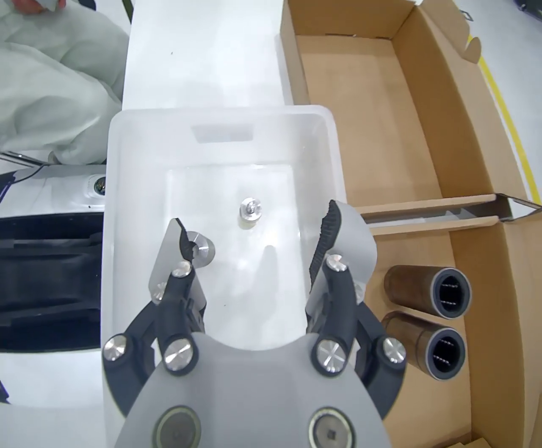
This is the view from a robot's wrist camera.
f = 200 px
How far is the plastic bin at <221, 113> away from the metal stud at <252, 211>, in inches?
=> about 3.8 inches
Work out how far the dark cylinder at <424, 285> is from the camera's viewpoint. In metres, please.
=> about 0.197 metres
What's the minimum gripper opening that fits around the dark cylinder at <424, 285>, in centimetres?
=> about 4.8 centimetres
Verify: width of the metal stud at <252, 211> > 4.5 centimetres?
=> no
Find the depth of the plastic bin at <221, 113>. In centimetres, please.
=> about 18.3 centimetres
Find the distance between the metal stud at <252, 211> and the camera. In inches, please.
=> about 8.4 inches
